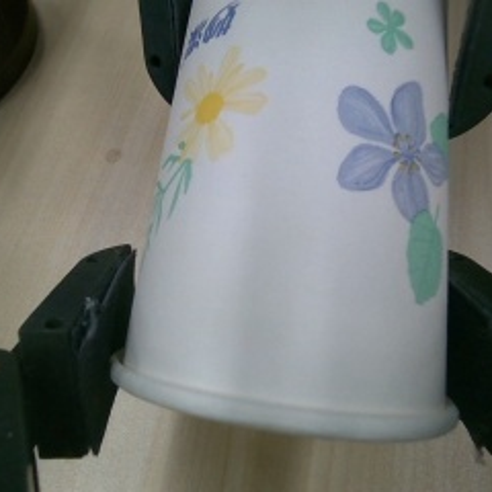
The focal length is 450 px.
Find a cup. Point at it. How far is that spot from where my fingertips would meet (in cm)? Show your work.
Where the fingertips would meet: pixel (265, 275), depth ≈ 11.4 cm
Cup: pixel (296, 206), depth ≈ 5.7 cm
Forward = object depth - fingertip depth = 5.7 - 11.4 = -5.7 cm
Right of the fingertips ≈ -0.1 cm
Down from the fingertips ≈ -1.3 cm
Distance = √(forward² + right² + down²) = √((-5.7)² + (-0.1)² + (-1.3)²) = 5.8 cm
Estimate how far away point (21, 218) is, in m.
0.160
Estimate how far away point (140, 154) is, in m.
0.170
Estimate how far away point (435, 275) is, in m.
0.061
